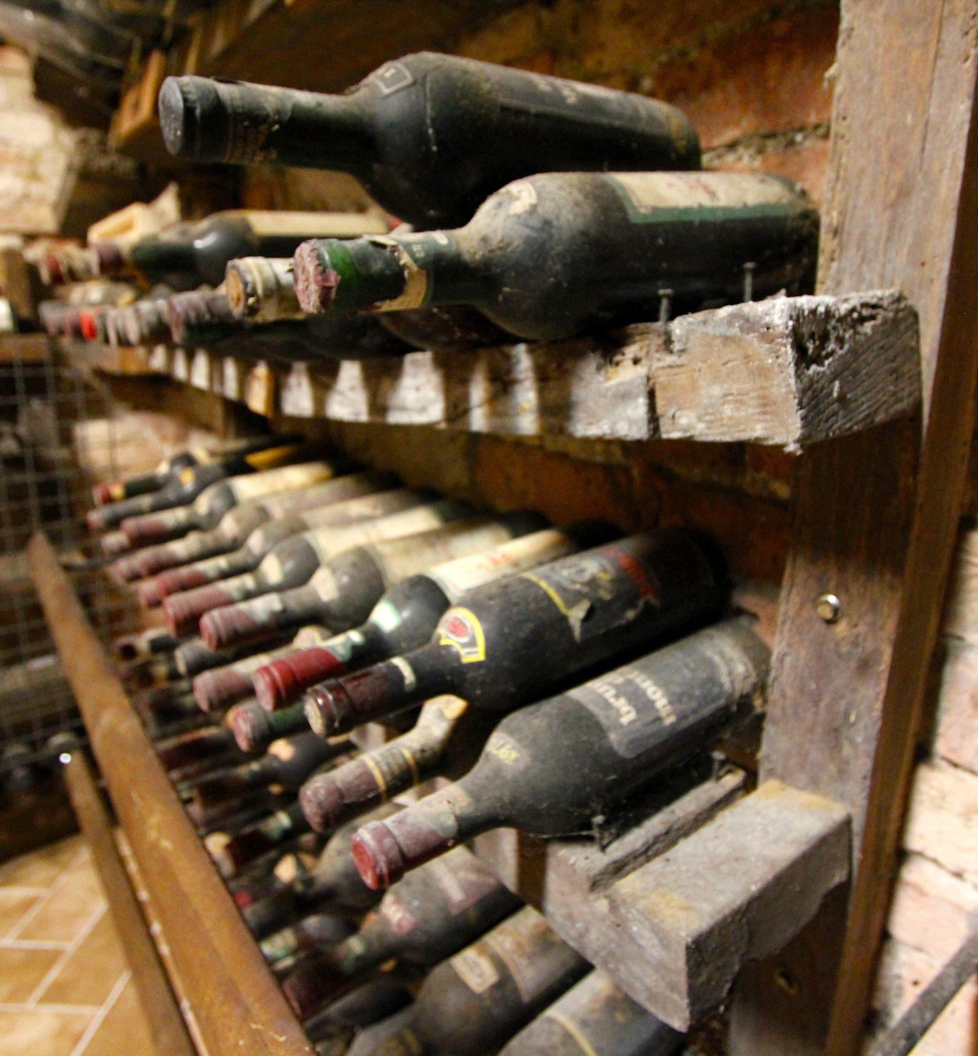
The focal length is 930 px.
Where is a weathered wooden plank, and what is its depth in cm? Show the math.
Position in the image: (650, 376)
Opposite edges: (249, 402), (915, 360)
Size in pixels = √((915 - 249)² + (402 - 360)²) = 667 px
Real size ≈ 27.0 cm
Distance = focal length · real size / size in pixels = 930 · 27.0 / 667 = 37.6 cm
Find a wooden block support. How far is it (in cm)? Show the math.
Position in the image: (686, 887)
Opposite edges: (544, 912), (848, 855)
Size in pixels = √((848 - 544)² + (912 - 855)²) = 309 px
Real size ≈ 13.7 cm
Distance = focal length · real size / size in pixels = 930 · 13.7 / 309 = 41.2 cm
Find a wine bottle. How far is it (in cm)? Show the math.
Position in the image: (430, 132)
Opposite edges: (164, 124), (696, 141)
Size in pixels = √((696 - 164)² + (141 - 124)²) = 532 px
Real size ≈ 24.5 cm
Distance = focal length · real size / size in pixels = 930 · 24.5 / 532 = 42.8 cm
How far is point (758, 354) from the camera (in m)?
0.330
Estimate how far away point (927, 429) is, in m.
0.412
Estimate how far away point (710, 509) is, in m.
0.566
